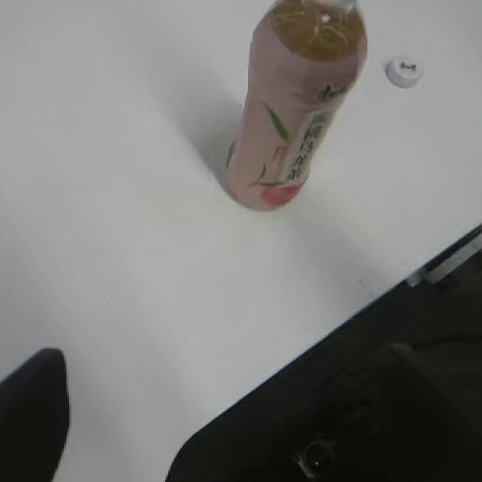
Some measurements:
fingertip-to-bottle at (295, 115) lateral offset (centimetres; positive means right)	4.3
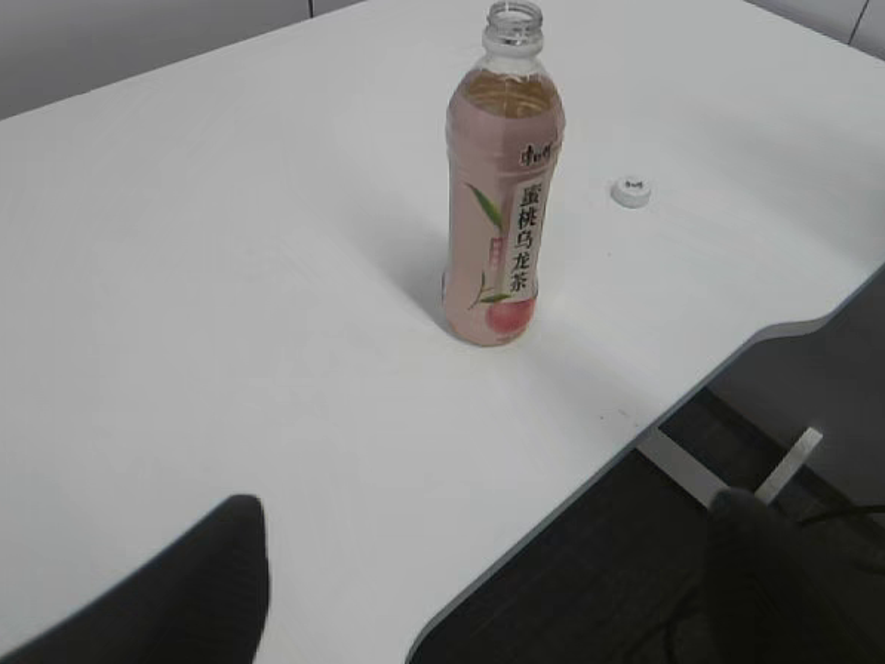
fingertip-to-bottle at (504, 193) lateral offset (centimetres; positive means right)	1.3
